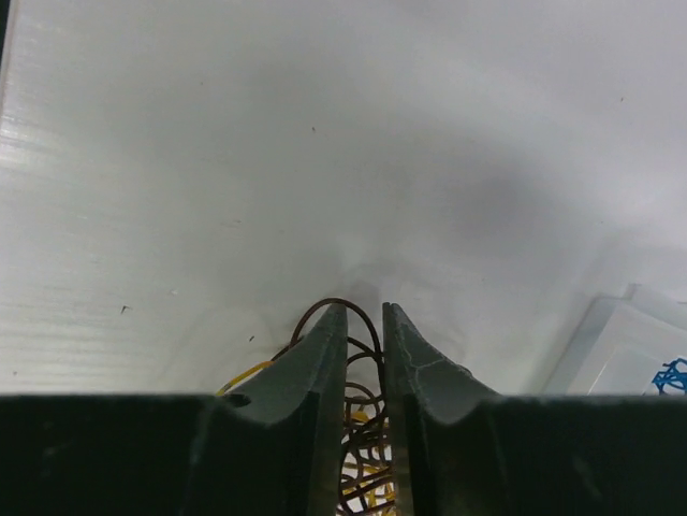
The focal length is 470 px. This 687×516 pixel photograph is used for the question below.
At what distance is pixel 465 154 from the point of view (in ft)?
0.50

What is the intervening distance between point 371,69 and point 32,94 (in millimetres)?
78

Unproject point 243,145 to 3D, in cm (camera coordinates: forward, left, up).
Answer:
(12.0, 2.5, 2.9)

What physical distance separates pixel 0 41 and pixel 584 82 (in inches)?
6.54

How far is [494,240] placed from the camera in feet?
0.58

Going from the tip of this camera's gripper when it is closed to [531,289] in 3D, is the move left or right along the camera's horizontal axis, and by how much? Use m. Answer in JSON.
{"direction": "right", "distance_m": 0.078}

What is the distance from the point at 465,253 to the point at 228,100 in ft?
0.33

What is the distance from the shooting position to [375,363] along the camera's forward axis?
178 millimetres

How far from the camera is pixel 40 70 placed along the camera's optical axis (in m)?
0.10

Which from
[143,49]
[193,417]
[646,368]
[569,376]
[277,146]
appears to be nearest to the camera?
[193,417]

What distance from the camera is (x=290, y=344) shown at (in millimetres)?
157

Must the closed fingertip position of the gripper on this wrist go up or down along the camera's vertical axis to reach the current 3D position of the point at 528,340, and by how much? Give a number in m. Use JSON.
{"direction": "down", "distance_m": 0.023}

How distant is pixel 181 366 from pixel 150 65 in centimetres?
8.5

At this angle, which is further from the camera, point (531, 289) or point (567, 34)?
point (531, 289)

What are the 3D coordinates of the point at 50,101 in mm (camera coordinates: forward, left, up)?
(99, 61, 33)

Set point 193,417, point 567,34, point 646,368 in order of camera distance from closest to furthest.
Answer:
point 193,417, point 567,34, point 646,368

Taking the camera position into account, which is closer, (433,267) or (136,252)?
(136,252)

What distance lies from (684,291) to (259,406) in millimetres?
304

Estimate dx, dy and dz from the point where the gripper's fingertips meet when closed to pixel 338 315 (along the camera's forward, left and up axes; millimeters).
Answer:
(-18, 8, 1)

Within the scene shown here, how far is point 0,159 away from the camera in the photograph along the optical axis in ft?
0.33

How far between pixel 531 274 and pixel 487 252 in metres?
0.03

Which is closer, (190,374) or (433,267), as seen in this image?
(190,374)

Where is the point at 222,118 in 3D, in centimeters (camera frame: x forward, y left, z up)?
(11.5, 2.9, 3.4)

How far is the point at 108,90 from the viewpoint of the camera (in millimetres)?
103

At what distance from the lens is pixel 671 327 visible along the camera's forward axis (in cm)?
18.8

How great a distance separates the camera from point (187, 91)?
0.11 m

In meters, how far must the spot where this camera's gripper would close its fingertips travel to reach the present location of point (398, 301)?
0.03
